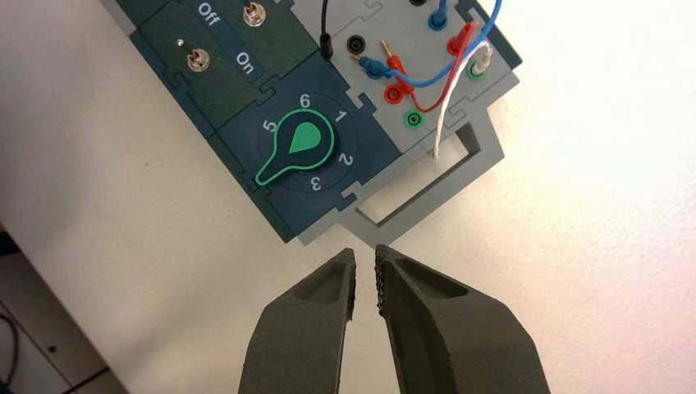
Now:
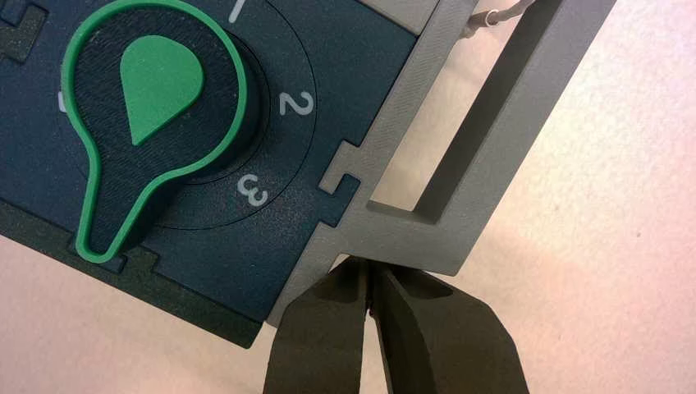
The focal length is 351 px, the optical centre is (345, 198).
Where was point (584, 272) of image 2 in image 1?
[636, 287]
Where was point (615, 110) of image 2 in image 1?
[690, 199]
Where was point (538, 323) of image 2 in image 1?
[596, 306]
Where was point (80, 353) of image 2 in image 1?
hidden
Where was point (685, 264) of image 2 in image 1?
out of view
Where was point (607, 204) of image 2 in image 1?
[665, 252]
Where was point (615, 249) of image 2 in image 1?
[660, 280]
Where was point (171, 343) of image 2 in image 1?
hidden
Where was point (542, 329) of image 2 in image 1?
[598, 311]
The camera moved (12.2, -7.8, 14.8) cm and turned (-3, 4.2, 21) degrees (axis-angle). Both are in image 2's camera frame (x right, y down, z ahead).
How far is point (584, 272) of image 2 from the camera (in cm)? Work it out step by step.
In image 1: (636, 287)
Lens distortion: small
Corrected for the turn = (636, 287) rotated by (3, -4.2, -21) degrees = (603, 165)
Disparity in y = 165 - 272 = -107 px
Pixels from centre = 165 - 198 = -33 px
Depth = (focal length · move down - pixels from centre · move ahead) / disparity = (351 · (-7.8) - (-33) · 14.8) / (-107) = (-2737.8 - (-488.4)) / (-107) = -2249.4 / (-107) = 21.0 cm
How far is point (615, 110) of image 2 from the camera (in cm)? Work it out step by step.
In image 1: (690, 199)
Lens distortion: small
Corrected for the turn = (690, 199) rotated by (3, -4.2, -21) degrees = (622, 69)
Disparity in y = 69 - 110 = -41 px
Pixels from centre = 69 - 198 = -129 px
Depth = (focal length · move down - pixels from centre · move ahead) / disparity = (351 · (-7.8) - (-129) · 14.8) / (-41) = (-2737.8 - (-1909.2)) / (-41) = -828.6 / (-41) = 20.2 cm
